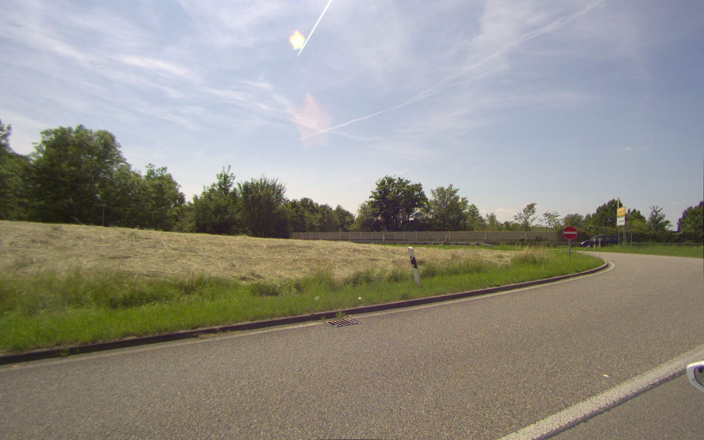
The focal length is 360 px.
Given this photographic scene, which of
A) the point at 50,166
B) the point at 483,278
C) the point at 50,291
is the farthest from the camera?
the point at 50,166

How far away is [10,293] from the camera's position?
6408 mm

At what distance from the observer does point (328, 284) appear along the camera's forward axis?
8.95 m

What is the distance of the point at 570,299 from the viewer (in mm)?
7517

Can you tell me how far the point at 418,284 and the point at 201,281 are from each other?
16.1 feet

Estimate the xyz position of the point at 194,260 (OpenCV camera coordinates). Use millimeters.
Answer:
(-4334, 987, 9761)

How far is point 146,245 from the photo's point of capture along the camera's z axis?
10.7 meters

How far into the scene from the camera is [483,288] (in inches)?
335

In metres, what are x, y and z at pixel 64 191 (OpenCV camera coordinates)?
(-23.91, -2.48, 29.77)

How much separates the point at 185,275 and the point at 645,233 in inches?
2012

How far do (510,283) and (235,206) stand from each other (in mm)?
33278

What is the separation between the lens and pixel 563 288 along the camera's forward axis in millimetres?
9003

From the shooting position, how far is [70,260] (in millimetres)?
8546

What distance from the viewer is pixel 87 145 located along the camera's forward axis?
31.8 metres

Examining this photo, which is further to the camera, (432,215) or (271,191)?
(432,215)

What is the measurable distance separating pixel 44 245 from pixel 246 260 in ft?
16.6

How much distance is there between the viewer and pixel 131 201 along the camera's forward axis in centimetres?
3431

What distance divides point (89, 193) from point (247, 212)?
13753mm

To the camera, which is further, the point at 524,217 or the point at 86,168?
the point at 524,217

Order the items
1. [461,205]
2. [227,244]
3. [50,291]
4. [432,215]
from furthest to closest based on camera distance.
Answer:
[461,205]
[432,215]
[227,244]
[50,291]

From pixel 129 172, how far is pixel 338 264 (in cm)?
3197

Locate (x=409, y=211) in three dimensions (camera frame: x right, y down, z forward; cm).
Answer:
(879, -179, 5820)

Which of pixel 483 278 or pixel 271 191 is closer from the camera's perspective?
pixel 483 278
